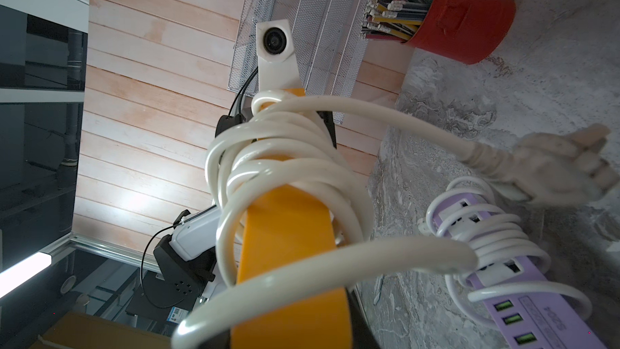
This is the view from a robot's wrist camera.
Find the gripper displacement, left-right and up-down in the camera view, that aligns it with the purple power strip @ (562, 340). Report lengths in inches.
=> right 7.4 in, down 3.5 in
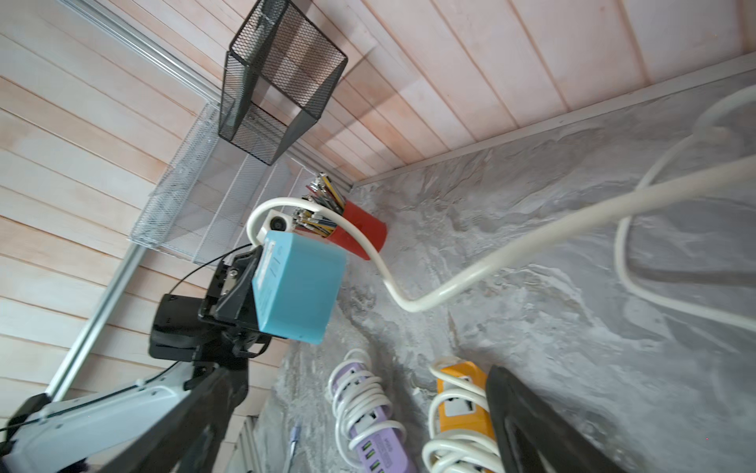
Find the gripper displacement, left-right and up-down in the camera view, that aligns it with the purple power strip @ (382, 454). Report lengths in inches.
=> right 0.9 in, down 10.7 in
